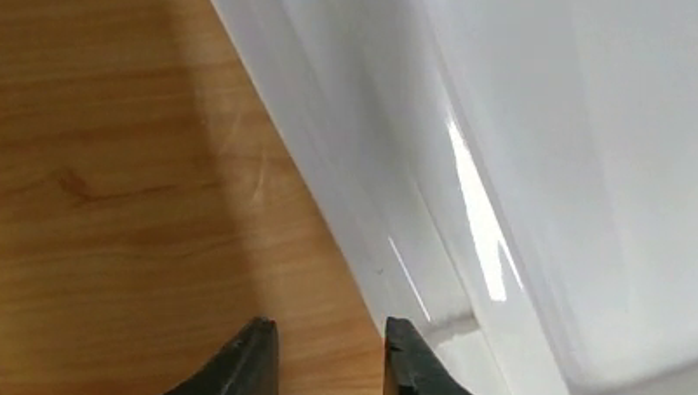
Compute the depth of the spot at column 493, row 11 in camera coordinates. Reply in plain English.
Answer: The camera is 154 millimetres from the spot at column 493, row 11.
How far from the camera would you say the spot at column 693, row 171 is? Reply in plain English.
Answer: Estimated at 167 millimetres.
Say the depth of the white lid at pixel column 604, row 84. Reply in plain English.
Answer: Roughly 160 millimetres.
what is distance of the spot at column 345, row 98 to the camera
Reply in plain English.
Answer: 161 millimetres.
what is distance of the spot at column 169, row 98 to the camera
Reply in plain English.
Answer: 162 millimetres.
